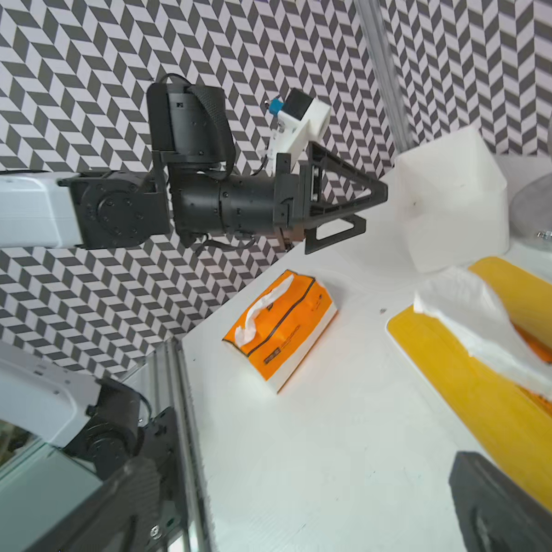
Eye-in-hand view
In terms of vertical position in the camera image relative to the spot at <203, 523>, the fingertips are further up.
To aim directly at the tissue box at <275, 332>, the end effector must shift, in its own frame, down.
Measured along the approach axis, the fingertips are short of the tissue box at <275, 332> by 29 cm.
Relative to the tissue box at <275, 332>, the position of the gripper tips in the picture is lower.
